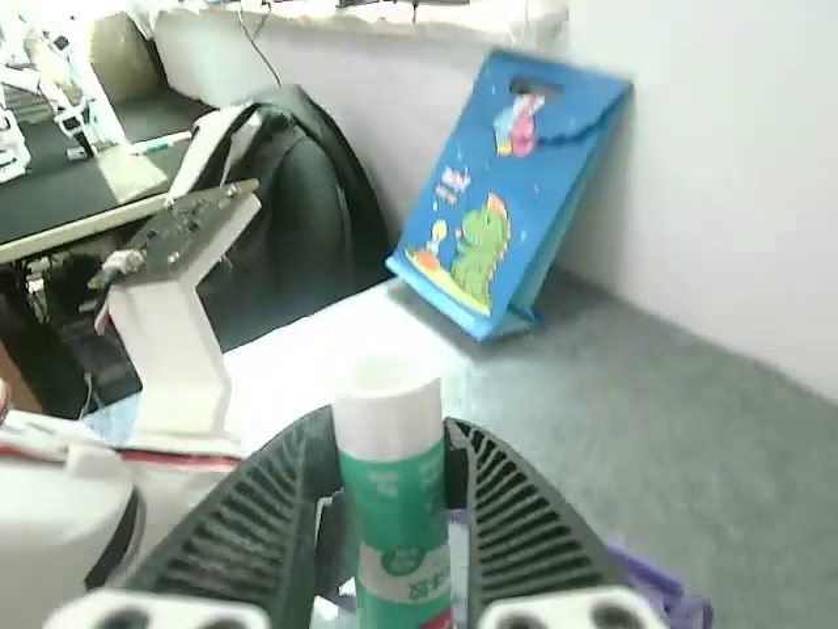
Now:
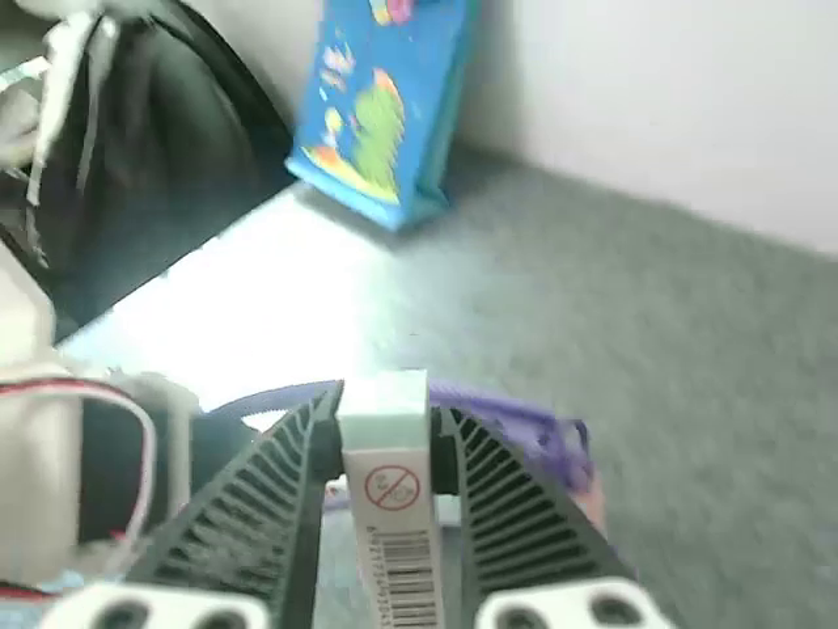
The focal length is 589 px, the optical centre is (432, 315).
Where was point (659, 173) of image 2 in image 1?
[755, 333]
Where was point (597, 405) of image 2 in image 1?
[674, 560]
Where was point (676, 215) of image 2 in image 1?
[769, 377]
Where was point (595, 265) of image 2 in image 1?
[680, 411]
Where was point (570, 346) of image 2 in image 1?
[648, 490]
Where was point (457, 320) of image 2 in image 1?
[532, 440]
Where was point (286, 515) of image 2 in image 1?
on the gripper
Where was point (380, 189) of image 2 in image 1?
[473, 299]
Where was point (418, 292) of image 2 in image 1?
[495, 404]
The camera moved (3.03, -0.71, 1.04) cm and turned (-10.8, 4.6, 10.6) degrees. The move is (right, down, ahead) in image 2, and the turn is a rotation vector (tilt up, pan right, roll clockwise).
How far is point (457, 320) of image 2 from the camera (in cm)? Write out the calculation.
Match in image 1: (532, 440)
Lens distortion: small
With the camera's turn undone = (532, 440) rotated by (10.8, -4.6, -10.6) degrees = (493, 311)
Disparity in x = 493 - 457 = 36 px
Pixels from centre = 493 - 432 = 61 px
Depth = (focal length * move right - pixels from centre * move ahead) / disparity = (589 * 3.03 - 61 * 1.04) / 36 = (1784.67 - 63.44) / 36 = 1721.23 / 36 = 47.8 cm
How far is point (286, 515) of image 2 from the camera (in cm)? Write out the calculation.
Match in image 1: it moves with the camera, so can't triangulate
Estimated depth ≈ 9.3 cm
